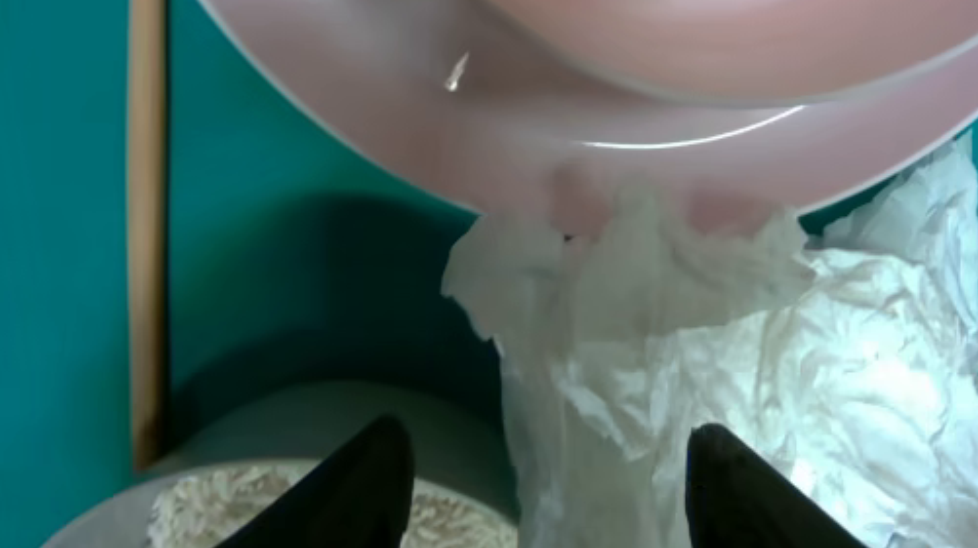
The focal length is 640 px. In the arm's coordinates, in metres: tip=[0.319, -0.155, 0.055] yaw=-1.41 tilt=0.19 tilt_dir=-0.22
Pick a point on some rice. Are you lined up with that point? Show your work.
Rice: at (457, 539)
Where the gripper would land: (543, 425)
Offset right in the picture ≈ -0.018 m
Offset up in the picture ≈ -0.057 m
Picture right, in the arm's axes = (cos(yaw), sin(yaw)) = (cos(-1.41), sin(-1.41)) = (0.160, -0.987)
Picture up, in the arm's axes = (-sin(yaw), cos(yaw)) = (0.987, 0.160)
Move = offset right × picture right + offset up × picture up = -0.018 × (0.160, -0.987) + (-0.057) × (0.987, 0.160) = (-0.059, 0.009) m
New position = tip + move = (0.319, -0.155) + (-0.059, 0.009) = (0.260, -0.146) m
Distance to move = √((-0.059)² + 0.009²) = 0.060 m
Lined up (within 0.02 m)? 0.060 ≥ 0.02, so no
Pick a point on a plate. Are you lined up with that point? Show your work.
Plate: at (348, 18)
Where the gripper would land: (543, 425)
Offset right in the picture ≈ -0.035 m
Offset up in the picture ≈ 0.062 m
Picture right, in the arm's axes = (cos(yaw), sin(yaw)) = (cos(-1.41), sin(-1.41)) = (0.160, -0.987)
Picture up, in the arm's axes = (-sin(yaw), cos(yaw)) = (0.987, 0.160)
Move = offset right × picture right + offset up × picture up = -0.035 × (0.160, -0.987) + 0.062 × (0.987, 0.160) = (0.056, 0.044) m
New position = tip + move = (0.319, -0.155) + (0.056, 0.044) = (0.375, -0.111) m
Distance to move = √(0.056² + 0.044²) = 0.071 m
Lined up (within 0.02 m)? 0.071 ≥ 0.02, so no
